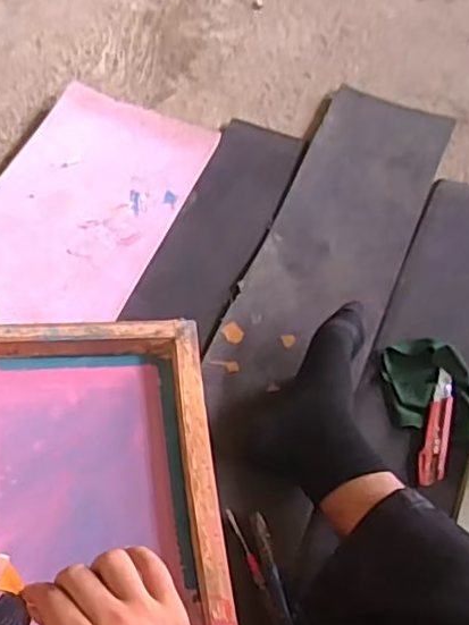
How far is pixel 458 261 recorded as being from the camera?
1027mm

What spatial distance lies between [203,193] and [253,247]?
126 mm

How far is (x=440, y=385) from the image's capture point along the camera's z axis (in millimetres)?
888

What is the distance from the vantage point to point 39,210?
967 mm

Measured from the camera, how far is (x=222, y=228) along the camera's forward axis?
3.331 feet

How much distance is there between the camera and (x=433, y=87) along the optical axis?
1284 millimetres

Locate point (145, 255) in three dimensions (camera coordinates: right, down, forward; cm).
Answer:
(-13.1, -7.3, 96.2)

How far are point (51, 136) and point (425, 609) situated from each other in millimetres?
856

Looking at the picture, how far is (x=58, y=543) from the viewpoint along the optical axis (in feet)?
2.20

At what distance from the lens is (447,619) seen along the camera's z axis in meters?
0.55

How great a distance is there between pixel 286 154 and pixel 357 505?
2.067 ft

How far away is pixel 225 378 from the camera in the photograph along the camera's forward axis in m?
0.86

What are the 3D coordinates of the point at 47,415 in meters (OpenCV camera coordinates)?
(-0.231, 0.127, 0.765)

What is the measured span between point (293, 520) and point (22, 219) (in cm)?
57.2

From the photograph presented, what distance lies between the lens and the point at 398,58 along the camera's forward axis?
132.2cm

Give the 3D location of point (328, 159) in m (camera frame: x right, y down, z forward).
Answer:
(0.135, -0.219, 1.126)
